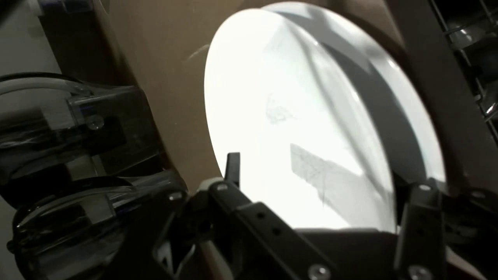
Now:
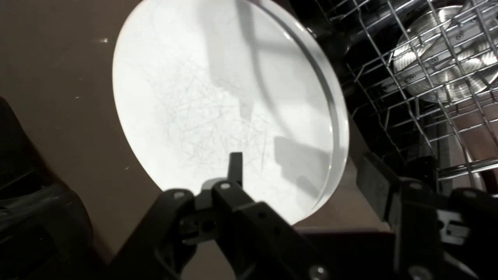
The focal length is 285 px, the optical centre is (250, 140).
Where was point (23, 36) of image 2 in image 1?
[158, 40]
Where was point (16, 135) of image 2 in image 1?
[148, 123]
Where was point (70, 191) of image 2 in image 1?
[181, 178]
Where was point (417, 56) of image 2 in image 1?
out of view
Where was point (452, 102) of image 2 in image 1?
out of view
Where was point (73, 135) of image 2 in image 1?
[186, 131]
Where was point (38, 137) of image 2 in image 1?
[162, 127]
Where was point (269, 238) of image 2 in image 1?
on the gripper
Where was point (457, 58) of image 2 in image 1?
out of view
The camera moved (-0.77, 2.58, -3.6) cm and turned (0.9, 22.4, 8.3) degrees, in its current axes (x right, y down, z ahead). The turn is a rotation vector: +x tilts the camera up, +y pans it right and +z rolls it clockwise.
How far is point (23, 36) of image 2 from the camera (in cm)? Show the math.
Same point in image 1: (158, 40)
Lens distortion: small
Corrected for the turn = (158, 40) rotated by (-0.9, -22.4, -8.3) degrees = (-9, 47)
Shift in x = -9 - 23 = -32 px
Pixels from centre = -9 - 250 = -259 px
Depth = (focal length * move right - pixels from centre * move ahead) / shift = (285 * (-0.77) - (-259) * (-3.6)) / (-32) = (-219.45 - 932.4) / (-32) = -1151.85 / (-32) = 36.0 cm
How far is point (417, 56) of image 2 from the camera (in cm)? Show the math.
Same point in image 1: out of view, so can't triangulate
Depth by eye ≈ 41.9 cm
